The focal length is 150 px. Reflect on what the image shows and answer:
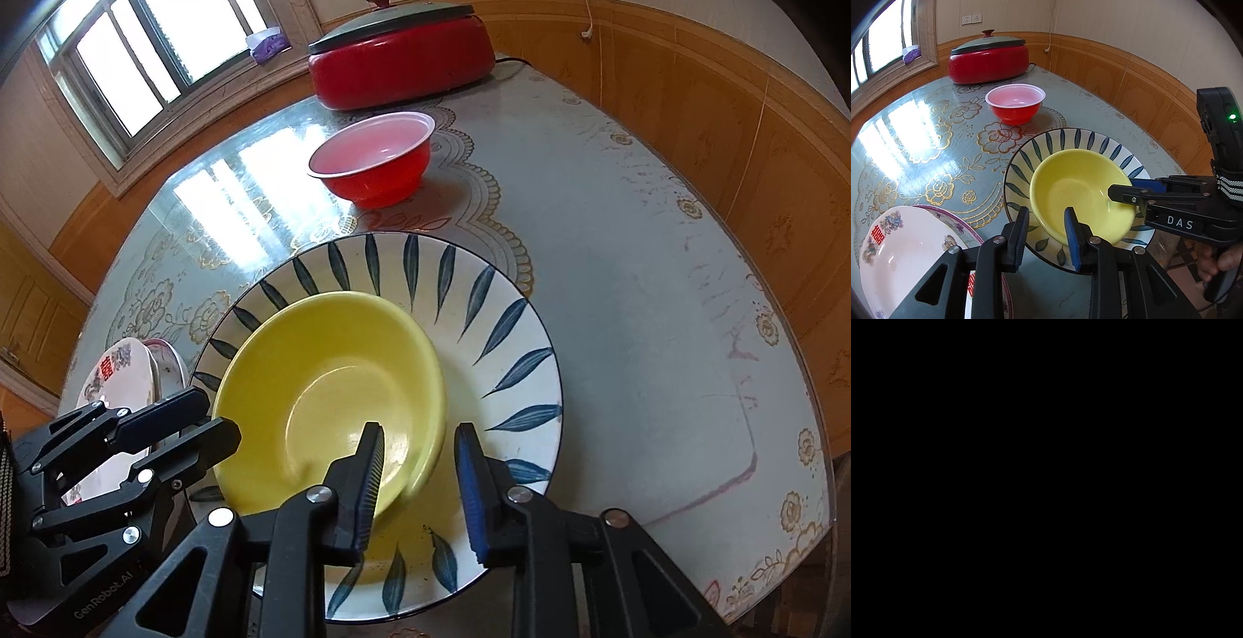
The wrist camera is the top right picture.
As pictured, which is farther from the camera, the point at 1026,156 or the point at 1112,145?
the point at 1112,145

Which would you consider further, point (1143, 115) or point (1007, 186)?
point (1143, 115)

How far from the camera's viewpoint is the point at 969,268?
61 mm

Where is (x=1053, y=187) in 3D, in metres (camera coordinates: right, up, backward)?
(0.008, -0.020, -0.182)

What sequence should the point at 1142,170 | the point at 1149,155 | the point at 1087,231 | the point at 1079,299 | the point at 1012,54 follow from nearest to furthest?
the point at 1087,231, the point at 1079,299, the point at 1142,170, the point at 1149,155, the point at 1012,54

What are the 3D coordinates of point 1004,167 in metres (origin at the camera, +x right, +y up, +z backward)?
(-0.064, 0.005, -0.224)

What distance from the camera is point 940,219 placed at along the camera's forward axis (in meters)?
0.143

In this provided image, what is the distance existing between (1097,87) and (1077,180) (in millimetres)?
1225

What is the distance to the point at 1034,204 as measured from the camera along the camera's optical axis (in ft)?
0.440

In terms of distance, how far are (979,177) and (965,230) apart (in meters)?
0.092

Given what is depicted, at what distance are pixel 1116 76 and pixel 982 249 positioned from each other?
1263 millimetres

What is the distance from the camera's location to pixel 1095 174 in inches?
7.37

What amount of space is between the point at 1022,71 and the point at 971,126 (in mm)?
334

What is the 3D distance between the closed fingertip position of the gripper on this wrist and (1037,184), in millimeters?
32

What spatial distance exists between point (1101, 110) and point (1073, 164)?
274 mm

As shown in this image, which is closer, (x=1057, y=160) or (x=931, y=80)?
(x=1057, y=160)

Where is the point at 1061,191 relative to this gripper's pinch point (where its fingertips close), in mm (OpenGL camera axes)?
(19, 10, -54)

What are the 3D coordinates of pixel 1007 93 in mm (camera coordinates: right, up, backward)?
(-87, 173, -294)

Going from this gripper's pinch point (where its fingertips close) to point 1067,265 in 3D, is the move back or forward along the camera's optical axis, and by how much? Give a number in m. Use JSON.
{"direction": "back", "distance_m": 0.027}

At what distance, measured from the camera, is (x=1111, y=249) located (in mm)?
67

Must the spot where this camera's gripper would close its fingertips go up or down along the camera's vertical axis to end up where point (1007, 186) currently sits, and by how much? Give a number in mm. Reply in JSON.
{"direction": "up", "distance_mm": 21}

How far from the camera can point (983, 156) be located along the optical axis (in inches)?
9.18

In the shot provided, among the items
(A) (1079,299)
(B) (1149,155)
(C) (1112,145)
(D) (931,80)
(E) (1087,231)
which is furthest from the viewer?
(D) (931,80)

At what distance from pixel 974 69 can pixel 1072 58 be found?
1.164 meters

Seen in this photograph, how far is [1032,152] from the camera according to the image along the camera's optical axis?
183mm

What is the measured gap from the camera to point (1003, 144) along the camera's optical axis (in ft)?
0.831

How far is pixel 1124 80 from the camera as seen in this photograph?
2.817 ft
